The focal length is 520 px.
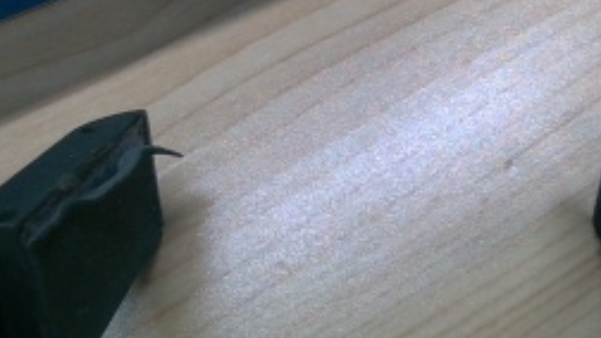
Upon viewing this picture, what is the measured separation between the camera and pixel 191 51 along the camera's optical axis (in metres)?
0.118

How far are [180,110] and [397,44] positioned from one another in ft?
0.165

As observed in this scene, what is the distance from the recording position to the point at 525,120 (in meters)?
0.107

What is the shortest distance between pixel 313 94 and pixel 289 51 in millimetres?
12

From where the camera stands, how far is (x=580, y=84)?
10.9 centimetres

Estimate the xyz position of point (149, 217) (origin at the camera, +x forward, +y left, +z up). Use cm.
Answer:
(8.9, 2.5, -0.8)

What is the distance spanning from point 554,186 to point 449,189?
0.022m

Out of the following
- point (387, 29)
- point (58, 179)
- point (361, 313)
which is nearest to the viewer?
point (58, 179)

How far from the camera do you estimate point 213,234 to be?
0.335ft

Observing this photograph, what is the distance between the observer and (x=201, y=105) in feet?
0.370

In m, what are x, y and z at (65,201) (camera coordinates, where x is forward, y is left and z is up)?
(0.069, 0.030, -0.004)

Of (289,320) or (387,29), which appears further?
(387,29)

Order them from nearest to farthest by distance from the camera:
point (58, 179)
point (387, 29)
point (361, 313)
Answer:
point (58, 179)
point (361, 313)
point (387, 29)

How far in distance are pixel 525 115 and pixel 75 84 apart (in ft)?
0.322

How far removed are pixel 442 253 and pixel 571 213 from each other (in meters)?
0.028

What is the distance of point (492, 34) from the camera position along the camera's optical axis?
0.115 meters

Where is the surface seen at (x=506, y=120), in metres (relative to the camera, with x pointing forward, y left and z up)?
(0.107, -0.044, 0.010)

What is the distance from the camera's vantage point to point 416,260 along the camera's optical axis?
9.7 centimetres

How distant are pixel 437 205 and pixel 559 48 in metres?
0.049

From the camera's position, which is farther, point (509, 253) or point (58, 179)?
point (509, 253)

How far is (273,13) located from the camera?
0.397 ft

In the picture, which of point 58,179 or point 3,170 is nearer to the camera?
point 58,179

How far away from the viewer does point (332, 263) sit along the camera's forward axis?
0.098 m
